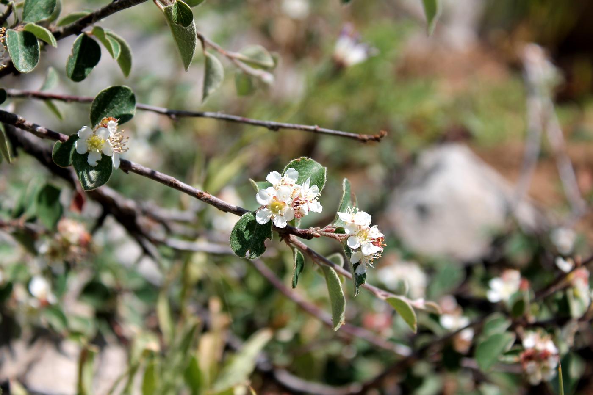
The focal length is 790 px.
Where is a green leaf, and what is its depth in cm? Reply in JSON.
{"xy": [182, 37], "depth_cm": 23.9}
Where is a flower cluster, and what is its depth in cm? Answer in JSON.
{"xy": [286, 199], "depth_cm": 24.1}
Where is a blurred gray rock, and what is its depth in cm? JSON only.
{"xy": [455, 205], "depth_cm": 63.5}
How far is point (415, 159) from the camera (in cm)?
68.7
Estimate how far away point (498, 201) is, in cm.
64.5
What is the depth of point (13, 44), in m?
0.243
